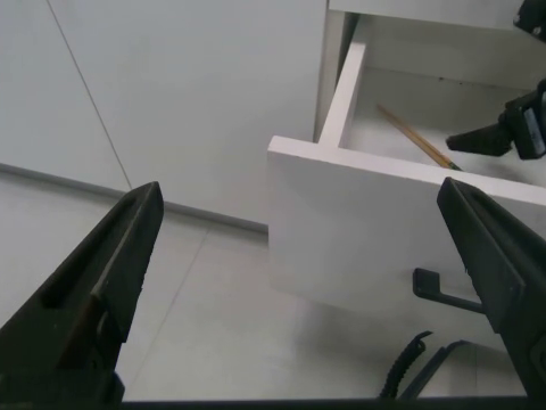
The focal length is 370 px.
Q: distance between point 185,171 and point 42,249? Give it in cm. Approx. 42.7 cm.
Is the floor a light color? Yes, it is.
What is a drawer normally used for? A drawer is normally used for storing things.
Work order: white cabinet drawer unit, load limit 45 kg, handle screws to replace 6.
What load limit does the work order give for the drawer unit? The work order gives a load limit of 45 kg.
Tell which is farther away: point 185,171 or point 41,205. Point 41,205.
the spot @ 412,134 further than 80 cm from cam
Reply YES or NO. NO.
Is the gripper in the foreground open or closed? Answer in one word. Open
